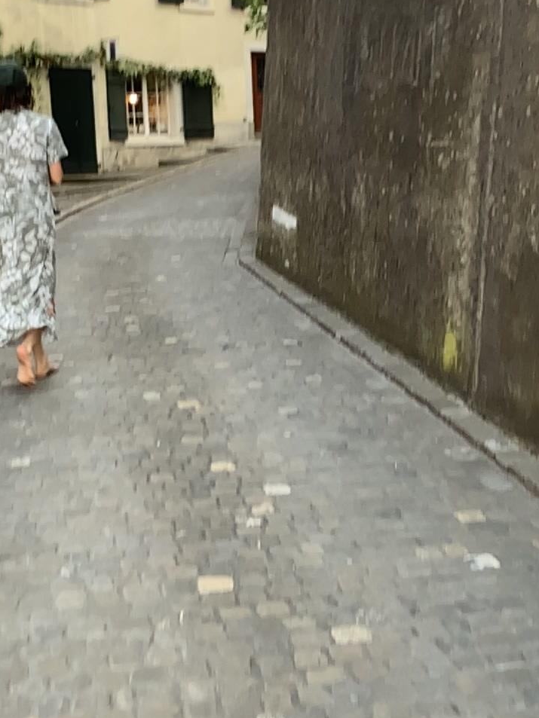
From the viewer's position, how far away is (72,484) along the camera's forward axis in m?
4.57

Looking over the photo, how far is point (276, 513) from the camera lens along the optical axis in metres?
4.29

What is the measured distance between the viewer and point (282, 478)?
4659 millimetres

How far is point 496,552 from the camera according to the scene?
3909 mm

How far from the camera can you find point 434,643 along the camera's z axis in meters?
3.29

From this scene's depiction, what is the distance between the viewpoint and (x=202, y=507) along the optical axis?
14.3 feet
